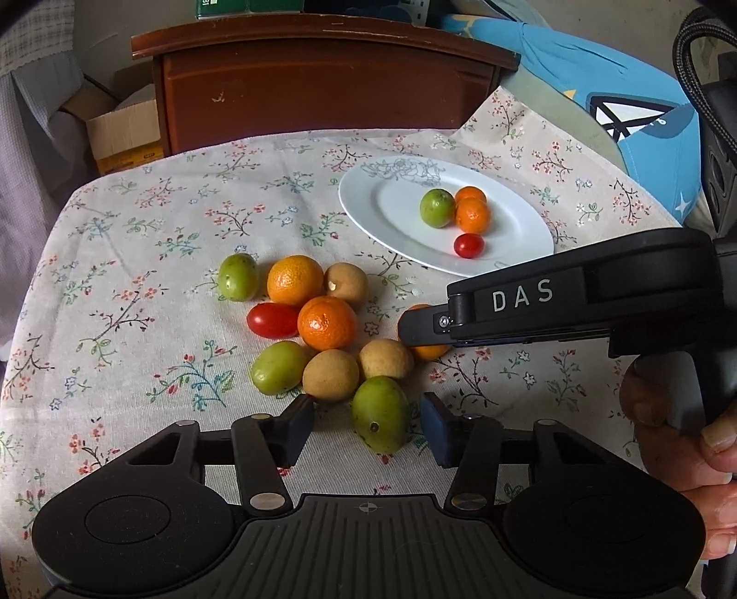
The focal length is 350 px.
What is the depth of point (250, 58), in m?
0.274
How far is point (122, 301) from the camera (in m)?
0.193
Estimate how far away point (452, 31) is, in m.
0.441
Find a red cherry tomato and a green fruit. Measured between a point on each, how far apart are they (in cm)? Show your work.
Red cherry tomato: pixel (469, 244), depth ~ 24.9 cm
Green fruit: pixel (380, 406), depth ~ 14.9 cm
Difference across the image ~ 11.8 cm
Depth difference = 24.9 - 14.9 = 10.0 cm
Straight-line distance = sqrt(difference across the image**2 + depth difference**2) = sqrt(11.8**2 + 10.0**2) = 15.5 cm
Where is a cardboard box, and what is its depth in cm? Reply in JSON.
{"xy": [124, 134], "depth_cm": 35.5}
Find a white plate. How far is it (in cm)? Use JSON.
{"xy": [380, 192], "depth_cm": 30.6}
